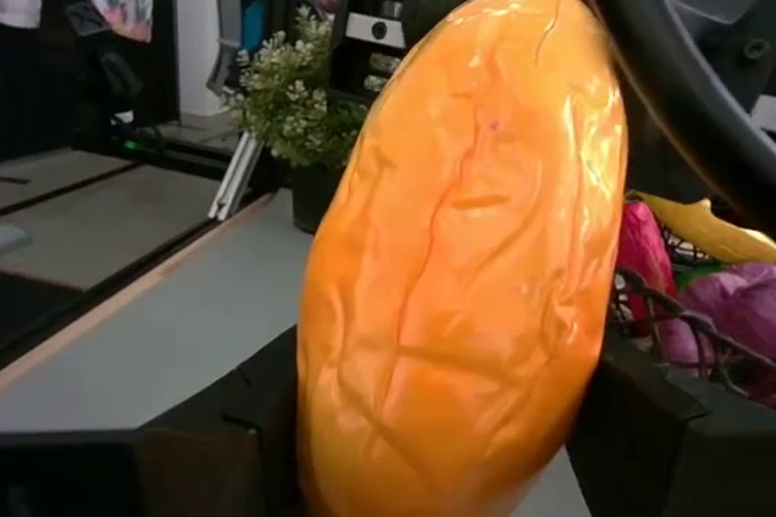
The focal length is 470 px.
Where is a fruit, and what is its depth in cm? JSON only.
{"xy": [457, 265], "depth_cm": 6.8}
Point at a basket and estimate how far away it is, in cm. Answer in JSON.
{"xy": [752, 366], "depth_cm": 23.8}
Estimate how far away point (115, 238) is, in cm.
212.4
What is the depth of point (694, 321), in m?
0.253
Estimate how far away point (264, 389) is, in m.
0.069
